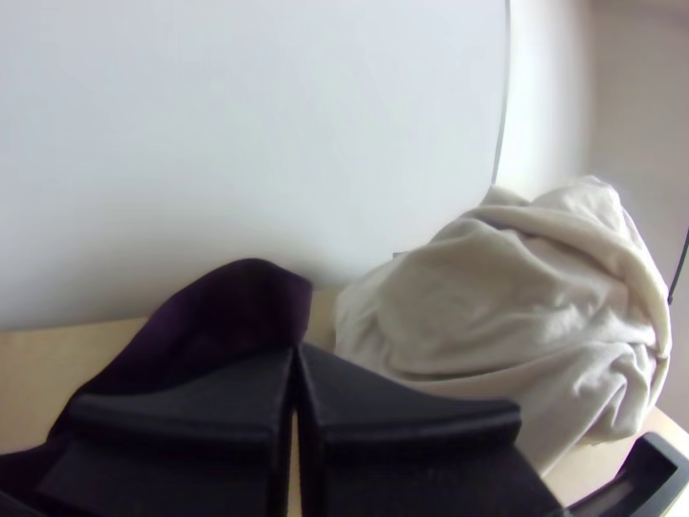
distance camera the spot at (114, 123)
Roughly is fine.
Somewhere near 29 centimetres.
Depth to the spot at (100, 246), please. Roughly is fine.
The depth is 33 centimetres.
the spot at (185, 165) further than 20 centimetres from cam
yes
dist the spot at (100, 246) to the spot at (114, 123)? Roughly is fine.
Straight line: 16 centimetres.
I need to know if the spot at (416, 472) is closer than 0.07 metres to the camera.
yes
